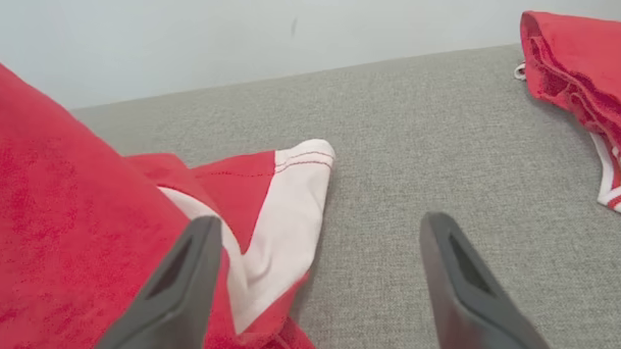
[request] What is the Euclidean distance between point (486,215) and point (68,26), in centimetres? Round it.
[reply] Around 57 centimeters
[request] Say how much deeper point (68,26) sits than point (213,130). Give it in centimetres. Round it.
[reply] Around 26 centimeters
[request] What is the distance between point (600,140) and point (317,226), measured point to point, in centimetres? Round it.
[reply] Around 14 centimeters
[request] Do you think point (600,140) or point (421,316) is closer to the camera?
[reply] Point (421,316)
